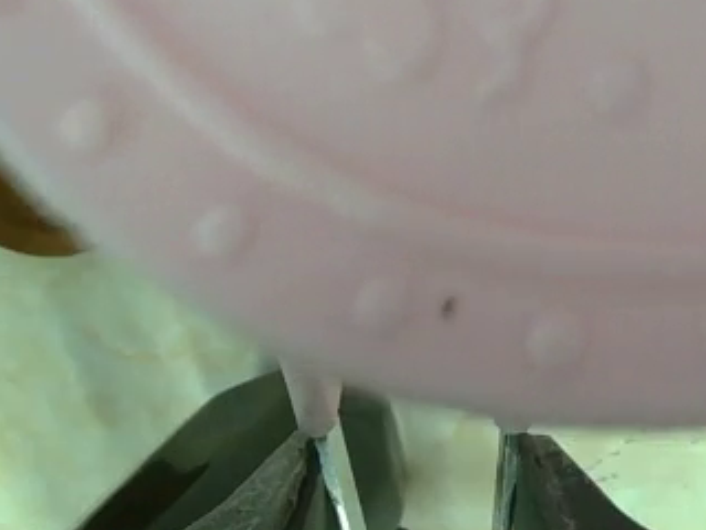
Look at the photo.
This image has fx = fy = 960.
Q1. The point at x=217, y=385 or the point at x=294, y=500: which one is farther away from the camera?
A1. point at x=217, y=385

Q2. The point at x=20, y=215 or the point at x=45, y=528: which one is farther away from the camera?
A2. point at x=45, y=528

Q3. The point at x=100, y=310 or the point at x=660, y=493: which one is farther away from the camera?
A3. point at x=100, y=310

